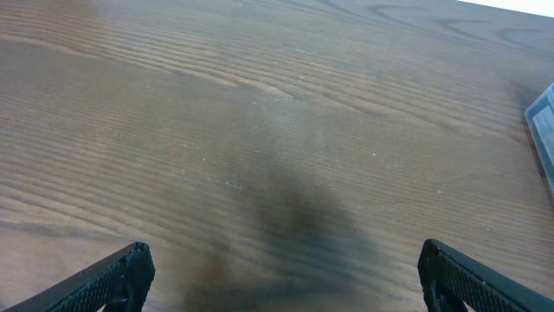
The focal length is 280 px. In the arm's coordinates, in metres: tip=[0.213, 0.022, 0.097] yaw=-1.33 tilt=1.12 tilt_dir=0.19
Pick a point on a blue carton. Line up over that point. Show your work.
Blue carton: at (539, 112)
Where the gripper would land: (258, 310)
Error right in the image: about 0.294 m
Error up in the image: about 0.190 m
Image right, in the arm's axes = (cos(yaw), sin(yaw)) = (cos(-1.33), sin(-1.33)) = (0.238, -0.971)
Image up, in the arm's axes = (-sin(yaw), cos(yaw)) = (0.971, 0.238)
Move = error right * image right + error up * image up = 0.294 * (0.238, -0.971) + 0.190 * (0.971, 0.238) = (0.254, -0.240) m
New position = tip + move = (0.213, 0.022) + (0.254, -0.240) = (0.467, -0.218) m
Length of the move = sqrt(0.254^2 + (-0.240)^2) = 0.349 m
Lined up already (within 0.02 m)? 0.349 >= 0.02, so no
